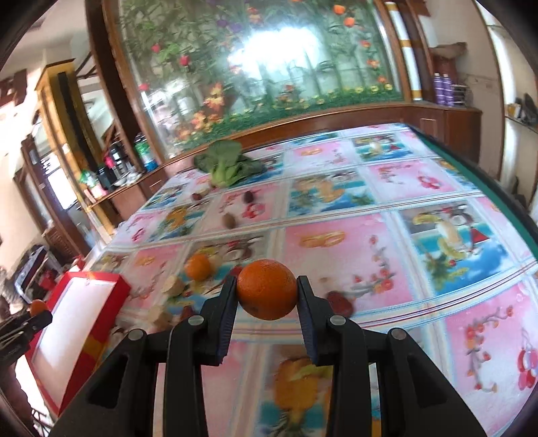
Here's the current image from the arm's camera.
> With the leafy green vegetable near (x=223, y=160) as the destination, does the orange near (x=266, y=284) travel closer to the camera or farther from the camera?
farther
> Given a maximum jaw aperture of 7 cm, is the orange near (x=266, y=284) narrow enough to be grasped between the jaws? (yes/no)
yes
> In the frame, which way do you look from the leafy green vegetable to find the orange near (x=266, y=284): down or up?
down
